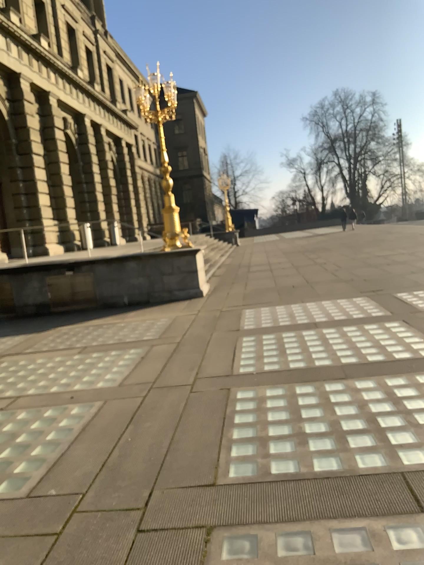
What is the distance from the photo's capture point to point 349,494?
104 inches

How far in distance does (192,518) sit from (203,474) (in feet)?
1.50

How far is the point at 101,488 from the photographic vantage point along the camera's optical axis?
3023 millimetres

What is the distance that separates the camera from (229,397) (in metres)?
4.26

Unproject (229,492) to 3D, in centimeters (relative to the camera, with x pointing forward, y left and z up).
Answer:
(280, -11, -127)

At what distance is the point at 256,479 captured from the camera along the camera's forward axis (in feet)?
9.56

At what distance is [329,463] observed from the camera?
3.00 metres

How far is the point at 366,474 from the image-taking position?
111 inches

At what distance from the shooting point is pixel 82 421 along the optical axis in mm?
4109

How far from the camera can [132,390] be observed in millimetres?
4719

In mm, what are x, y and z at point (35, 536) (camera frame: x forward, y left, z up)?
(2600, 962, -1424)

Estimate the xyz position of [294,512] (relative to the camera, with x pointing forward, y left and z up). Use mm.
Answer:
(2541, -442, -1262)

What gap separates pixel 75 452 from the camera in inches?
140

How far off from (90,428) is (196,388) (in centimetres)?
107
